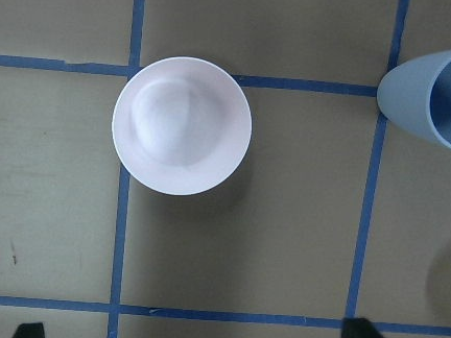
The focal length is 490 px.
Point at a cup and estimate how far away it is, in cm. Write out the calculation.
Pixel: (443, 118)
Edges: (430, 54), (430, 140)
Size in pixels = 140 - 54 = 86 px
Actual size ~ 6.9 cm
Depth = focal length * actual size / size in pixels = 490 * 6.9 / 86 = 39.3 cm
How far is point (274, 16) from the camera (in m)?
0.441
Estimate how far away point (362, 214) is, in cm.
47.7
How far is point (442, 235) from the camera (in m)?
0.481
